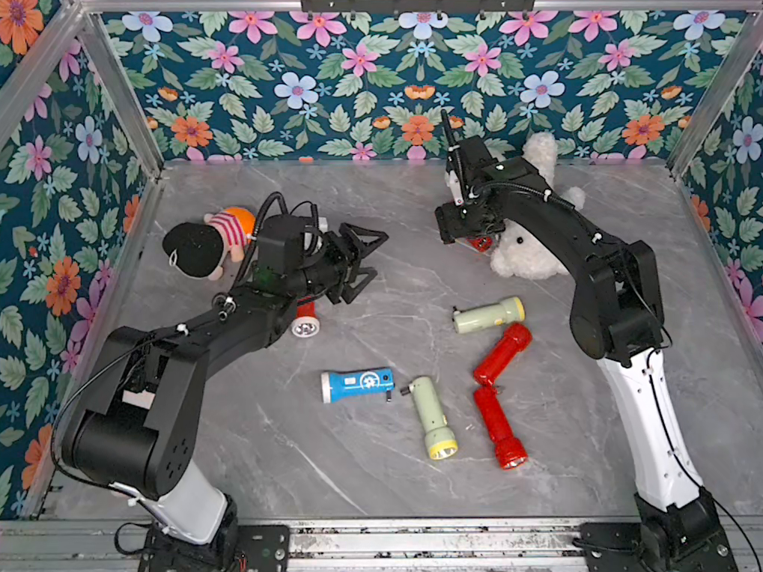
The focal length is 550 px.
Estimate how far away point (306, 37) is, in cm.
102.0
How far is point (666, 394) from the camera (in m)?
0.654
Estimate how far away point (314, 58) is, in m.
1.058
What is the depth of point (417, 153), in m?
1.244
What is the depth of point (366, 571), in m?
0.743
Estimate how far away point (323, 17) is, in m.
0.996
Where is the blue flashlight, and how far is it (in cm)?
(332, 385), 86.6 cm
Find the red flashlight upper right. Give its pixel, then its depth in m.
(517, 338), 0.926 m
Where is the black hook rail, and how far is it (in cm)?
(351, 5), 93.8 cm
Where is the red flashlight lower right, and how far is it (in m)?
(511, 452), 0.810 m
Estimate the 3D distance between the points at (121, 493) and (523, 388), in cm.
62.0
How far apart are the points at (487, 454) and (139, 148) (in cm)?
93.8
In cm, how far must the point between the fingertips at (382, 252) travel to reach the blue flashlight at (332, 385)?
22.3
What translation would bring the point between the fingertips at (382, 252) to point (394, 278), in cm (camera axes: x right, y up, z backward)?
2.0, -6.0, -15.2
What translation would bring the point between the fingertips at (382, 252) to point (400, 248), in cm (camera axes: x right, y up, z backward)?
3.2, -0.6, -19.3
